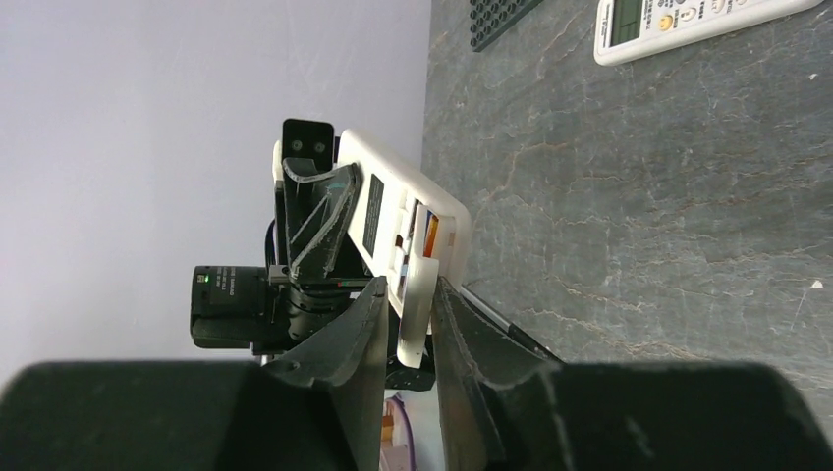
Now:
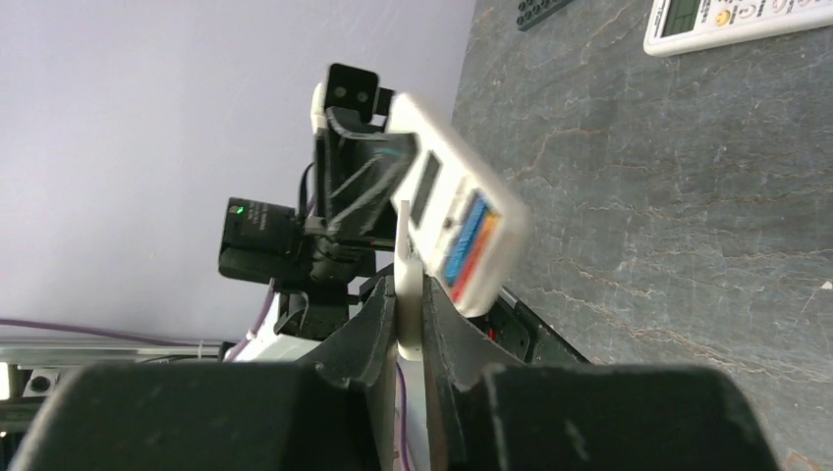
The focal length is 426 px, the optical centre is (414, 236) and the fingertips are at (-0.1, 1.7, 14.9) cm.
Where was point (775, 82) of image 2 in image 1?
[729, 81]
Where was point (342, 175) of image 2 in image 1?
[300, 220]
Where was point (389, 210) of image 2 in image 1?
[348, 245]
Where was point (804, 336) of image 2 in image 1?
[803, 340]
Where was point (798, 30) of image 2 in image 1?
[742, 27]
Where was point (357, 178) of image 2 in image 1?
[312, 219]
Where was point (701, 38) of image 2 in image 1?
[649, 44]
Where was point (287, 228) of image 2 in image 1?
[258, 288]
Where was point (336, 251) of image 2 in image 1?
[310, 302]
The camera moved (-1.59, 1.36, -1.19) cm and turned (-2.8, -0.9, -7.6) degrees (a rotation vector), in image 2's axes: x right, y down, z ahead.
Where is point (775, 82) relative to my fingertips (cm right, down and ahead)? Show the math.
Match in image 1: (729, 81)
Lens distortion: small
Corrected for the turn = (729, 81) rotated by (2.8, 0.9, 7.6) degrees = (765, 100)
Parallax in y = 100 − 82 = 18 px
Pixels from centre = 100 − 236 = -136 px
Depth = (focal length × move down − pixels from centre × move ahead) ÷ parallax = (426 × 1.36 − (-136) × (-1.19)) ÷ 18 = (579.36 − 161.84) ÷ 18 = 417.52 ÷ 18 = 23.2 cm
Right of the camera ≈ 19.9 cm
Down from the camera ≈ -8.5 cm
Offset = (right, down, depth) − fingertips = (19.9, -8.5, 23.2) − (-0.1, 1.7, 14.9) = (20.0, -10.2, 8.3) cm
Between the fingers? no
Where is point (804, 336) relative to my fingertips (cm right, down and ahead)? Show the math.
Match in image 1: (803, 340)
Lens distortion: small
Corrected for the turn = (803, 340) rotated by (2.8, 0.9, 7.6) degrees = (794, 370)
Parallax in y = 370 − 336 = 34 px
Pixels from centre = 370 − 236 = 134 px
Depth = (focal length × move down − pixels from centre × move ahead) ÷ parallax = (426 × 1.36 − 134 × (-1.19)) ÷ 34 = (579.36 − (-159.46)) ÷ 34 = 738.82 ÷ 34 = 21.7 cm
Right of the camera ≈ 20.1 cm
Down from the camera ≈ 5.2 cm
Offset = (right, down, depth) − fingertips = (20.1, 5.2, 21.7) − (-0.1, 1.7, 14.9) = (20.2, 3.5, 6.8) cm
Between the fingers? no
